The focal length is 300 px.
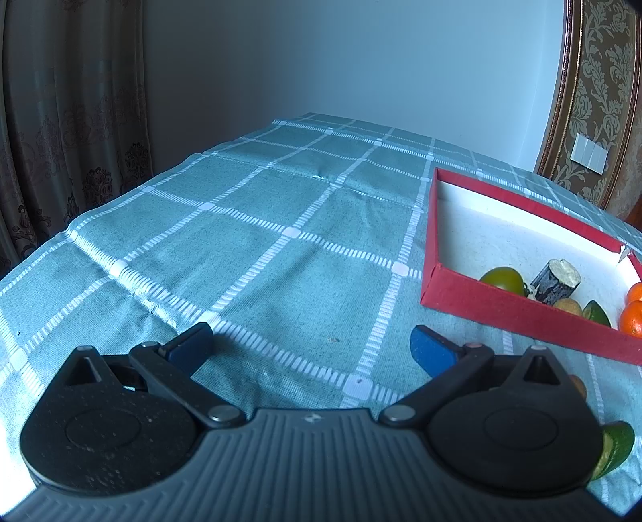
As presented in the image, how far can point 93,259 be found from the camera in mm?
191

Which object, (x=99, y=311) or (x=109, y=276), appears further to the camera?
(x=109, y=276)

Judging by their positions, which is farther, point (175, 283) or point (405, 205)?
point (405, 205)

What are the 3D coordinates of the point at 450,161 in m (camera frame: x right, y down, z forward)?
(0.232, -0.156, 0.449)

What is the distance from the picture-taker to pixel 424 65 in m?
0.65

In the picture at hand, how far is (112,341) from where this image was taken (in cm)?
13.9

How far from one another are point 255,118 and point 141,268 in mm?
739

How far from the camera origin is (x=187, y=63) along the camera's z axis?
70.5cm

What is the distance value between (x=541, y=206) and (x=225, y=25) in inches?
34.09

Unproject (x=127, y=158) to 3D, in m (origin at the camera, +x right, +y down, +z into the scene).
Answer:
(-0.614, -0.317, 0.820)

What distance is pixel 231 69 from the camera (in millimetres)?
719

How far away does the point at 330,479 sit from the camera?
0.04 m

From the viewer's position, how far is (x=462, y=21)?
0.54 m

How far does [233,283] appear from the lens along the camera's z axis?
188 mm

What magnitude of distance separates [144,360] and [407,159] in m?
0.45

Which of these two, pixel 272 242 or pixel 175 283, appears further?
pixel 272 242

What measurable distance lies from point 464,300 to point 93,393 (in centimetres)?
18.9
